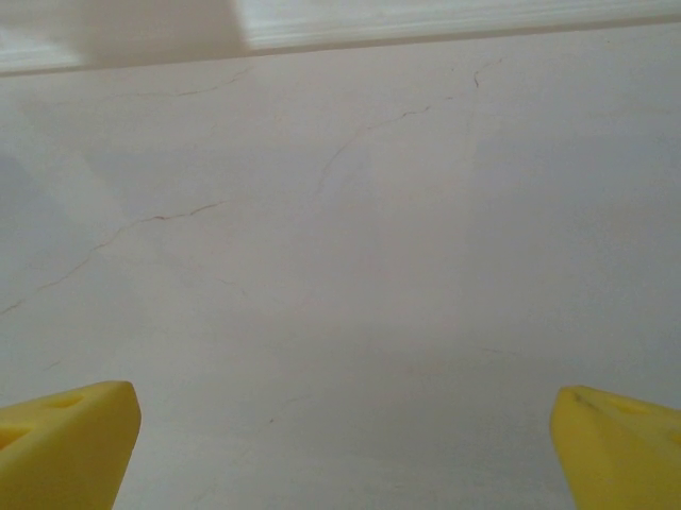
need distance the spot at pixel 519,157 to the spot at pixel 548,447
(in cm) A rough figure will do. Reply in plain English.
The vector from the spot at pixel 519,157 to the spot at pixel 548,447 has a length of 17 centimetres.
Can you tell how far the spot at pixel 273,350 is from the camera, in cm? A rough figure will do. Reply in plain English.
The depth of the spot at pixel 273,350 is 20 centimetres.
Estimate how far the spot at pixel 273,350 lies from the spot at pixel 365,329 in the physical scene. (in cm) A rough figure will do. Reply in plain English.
A straight line from the spot at pixel 365,329 to the spot at pixel 273,350 would be 4 centimetres long.
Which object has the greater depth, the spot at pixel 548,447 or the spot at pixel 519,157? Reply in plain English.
Of the pair the spot at pixel 548,447 and the spot at pixel 519,157, the one farther out is the spot at pixel 519,157.
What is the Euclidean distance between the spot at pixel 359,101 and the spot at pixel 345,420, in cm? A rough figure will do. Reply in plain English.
The spot at pixel 359,101 and the spot at pixel 345,420 are 25 centimetres apart.
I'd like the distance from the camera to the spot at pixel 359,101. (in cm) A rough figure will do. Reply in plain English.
The spot at pixel 359,101 is at a depth of 33 centimetres.
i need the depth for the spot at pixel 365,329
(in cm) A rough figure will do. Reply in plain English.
The camera depth at the spot at pixel 365,329 is 20 centimetres.
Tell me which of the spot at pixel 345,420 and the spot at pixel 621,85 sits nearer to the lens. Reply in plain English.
Looking at the spot at pixel 345,420 and the spot at pixel 621,85, what sits nearer the lens is the spot at pixel 345,420.
